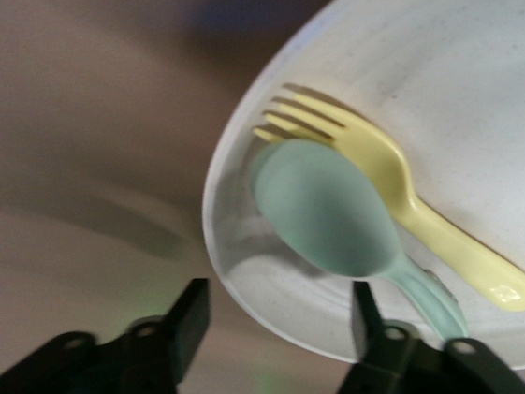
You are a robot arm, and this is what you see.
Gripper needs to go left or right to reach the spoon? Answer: right
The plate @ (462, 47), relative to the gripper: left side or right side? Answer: right
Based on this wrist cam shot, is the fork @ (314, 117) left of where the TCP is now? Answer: nope
